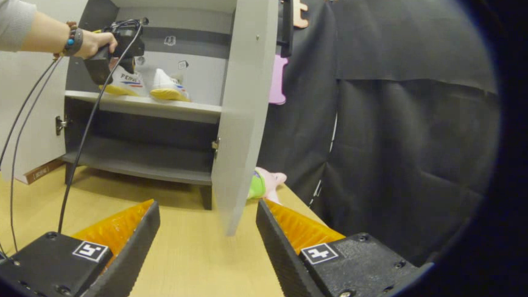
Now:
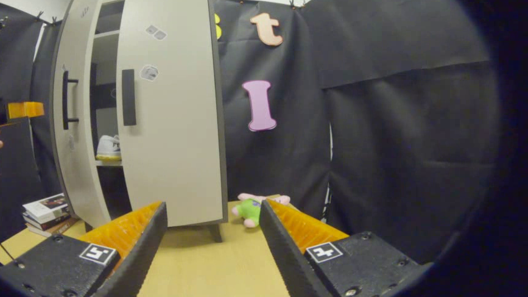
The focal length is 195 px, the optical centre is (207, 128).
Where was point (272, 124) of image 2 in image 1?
[282, 99]
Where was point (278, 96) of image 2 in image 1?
[292, 74]
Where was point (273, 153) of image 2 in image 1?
[275, 131]
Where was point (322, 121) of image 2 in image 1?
[330, 110]
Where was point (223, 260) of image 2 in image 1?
[211, 230]
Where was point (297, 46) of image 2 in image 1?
[321, 33]
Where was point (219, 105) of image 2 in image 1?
hidden
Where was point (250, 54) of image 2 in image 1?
hidden
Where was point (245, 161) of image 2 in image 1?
hidden
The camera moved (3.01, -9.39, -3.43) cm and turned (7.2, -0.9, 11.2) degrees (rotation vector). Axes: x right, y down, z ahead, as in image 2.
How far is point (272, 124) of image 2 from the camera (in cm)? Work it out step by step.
Match in image 1: (282, 99)
Lens distortion: too large to triangulate
Depth ≈ 102.7 cm
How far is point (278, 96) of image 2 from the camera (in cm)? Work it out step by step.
Match in image 1: (292, 74)
Lens distortion: too large to triangulate
Depth ≈ 107.2 cm
